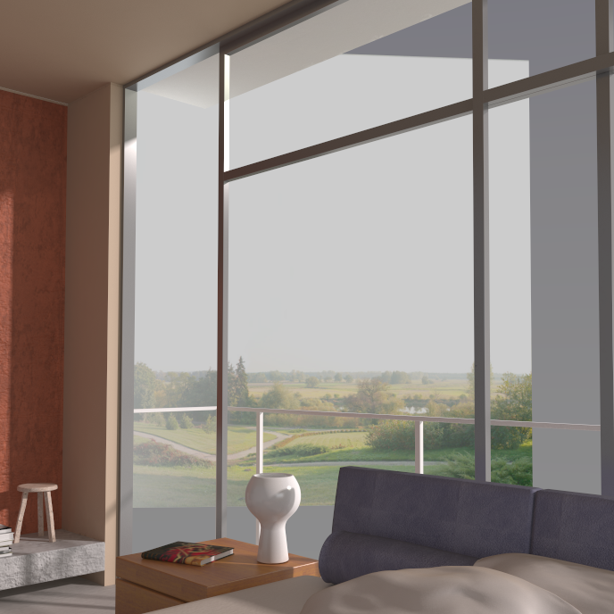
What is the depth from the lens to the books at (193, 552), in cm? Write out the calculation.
Opposite edges: (141, 556), (233, 552)
Actual span parallel to the image plane ≈ 37.7 cm
Span in pixels = sqrt((233 - 141)^2 + (556 - 552)^2) = 92 px
Focal length ≈ 790 px
Distance from the camera = focal length * actual span / span in pixels = 790 * 37.7 / 92 = 323.7 cm
